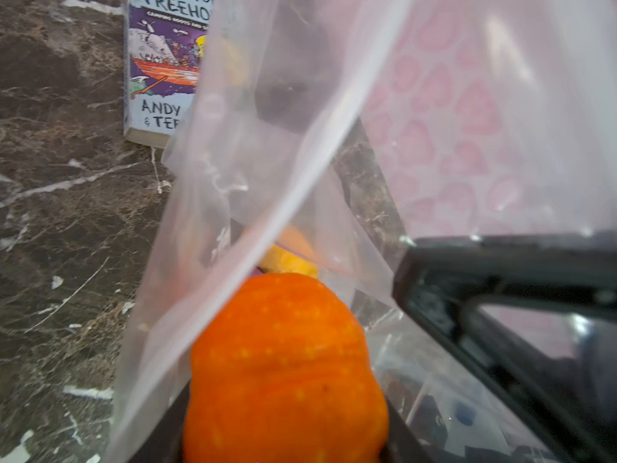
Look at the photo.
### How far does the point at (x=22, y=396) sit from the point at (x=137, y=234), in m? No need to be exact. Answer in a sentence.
Going straight from the point at (x=137, y=234) to the point at (x=22, y=396) covers 0.12m.

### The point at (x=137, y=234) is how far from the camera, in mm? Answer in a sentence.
Measured from the camera, the point at (x=137, y=234) is 213mm away.

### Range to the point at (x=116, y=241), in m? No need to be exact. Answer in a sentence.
The depth of the point at (x=116, y=241) is 0.20m.

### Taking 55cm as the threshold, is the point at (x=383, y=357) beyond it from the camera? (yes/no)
No.

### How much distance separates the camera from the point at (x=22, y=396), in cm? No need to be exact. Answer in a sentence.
The distance from the camera to the point at (x=22, y=396) is 15cm.

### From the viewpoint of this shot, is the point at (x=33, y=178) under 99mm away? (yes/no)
No.

